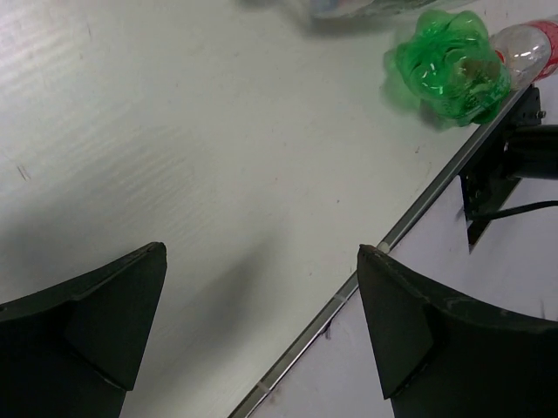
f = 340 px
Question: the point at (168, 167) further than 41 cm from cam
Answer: no

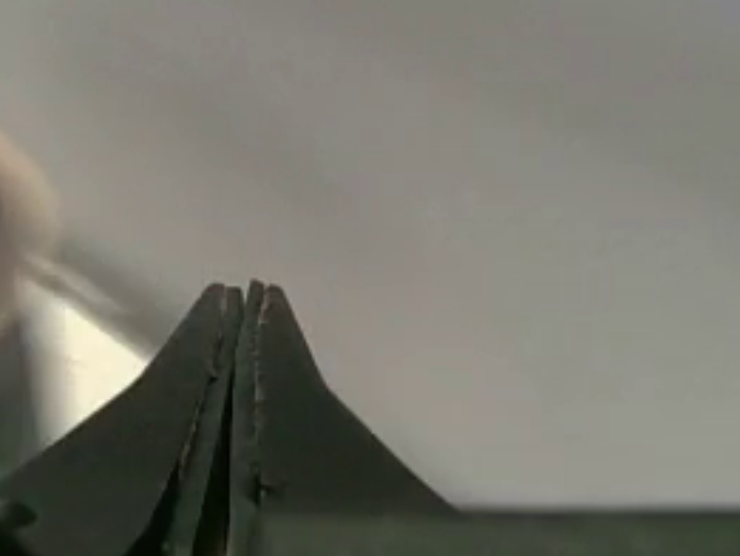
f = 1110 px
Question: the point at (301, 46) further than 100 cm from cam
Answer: no

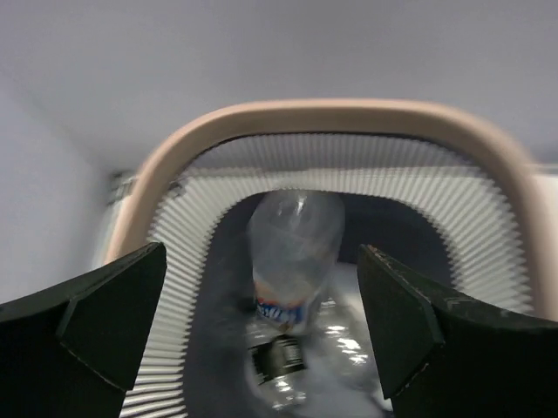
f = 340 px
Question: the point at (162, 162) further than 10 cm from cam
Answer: yes

